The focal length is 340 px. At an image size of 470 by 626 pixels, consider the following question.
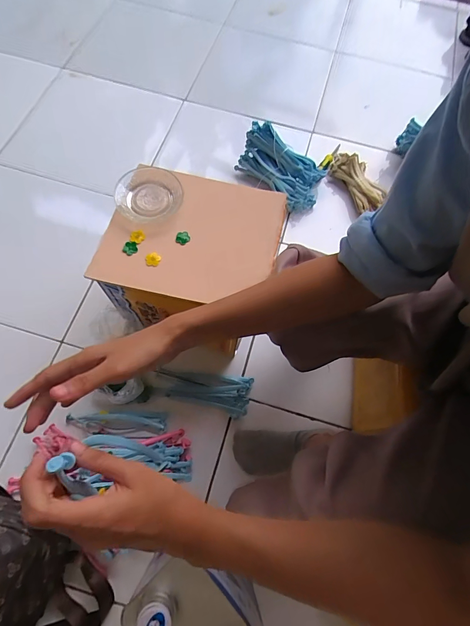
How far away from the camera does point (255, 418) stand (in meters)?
0.698

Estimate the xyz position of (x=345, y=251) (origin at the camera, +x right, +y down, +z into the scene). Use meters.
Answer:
(0.108, -0.061, 0.337)

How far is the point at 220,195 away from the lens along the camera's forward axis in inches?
22.77

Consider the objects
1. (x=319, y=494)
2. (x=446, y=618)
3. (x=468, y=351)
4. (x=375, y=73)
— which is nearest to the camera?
(x=446, y=618)

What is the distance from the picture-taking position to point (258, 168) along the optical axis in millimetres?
861

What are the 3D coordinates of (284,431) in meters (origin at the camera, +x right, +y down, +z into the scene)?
(0.099, 0.239, 0.691)

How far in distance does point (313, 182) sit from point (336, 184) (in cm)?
9.1

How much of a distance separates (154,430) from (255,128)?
2.376 ft

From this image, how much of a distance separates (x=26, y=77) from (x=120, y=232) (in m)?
0.972

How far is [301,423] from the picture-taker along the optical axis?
0.700 meters

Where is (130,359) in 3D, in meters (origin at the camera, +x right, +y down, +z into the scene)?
(-0.092, 0.041, 0.303)

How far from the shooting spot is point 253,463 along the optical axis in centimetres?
66.4

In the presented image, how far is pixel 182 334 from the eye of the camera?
12.81 inches

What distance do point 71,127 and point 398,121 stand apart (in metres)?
1.198

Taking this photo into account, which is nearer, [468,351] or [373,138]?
[468,351]

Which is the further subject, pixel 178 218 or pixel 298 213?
pixel 298 213

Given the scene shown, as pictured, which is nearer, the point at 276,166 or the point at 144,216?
the point at 144,216

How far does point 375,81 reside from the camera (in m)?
1.020

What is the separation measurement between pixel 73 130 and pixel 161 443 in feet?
4.319

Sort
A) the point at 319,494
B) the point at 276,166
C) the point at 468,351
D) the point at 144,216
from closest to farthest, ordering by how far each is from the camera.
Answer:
the point at 319,494 → the point at 468,351 → the point at 144,216 → the point at 276,166

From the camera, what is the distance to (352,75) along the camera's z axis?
1.004 meters

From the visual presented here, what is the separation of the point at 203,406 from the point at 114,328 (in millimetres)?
241

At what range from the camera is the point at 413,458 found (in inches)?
13.65
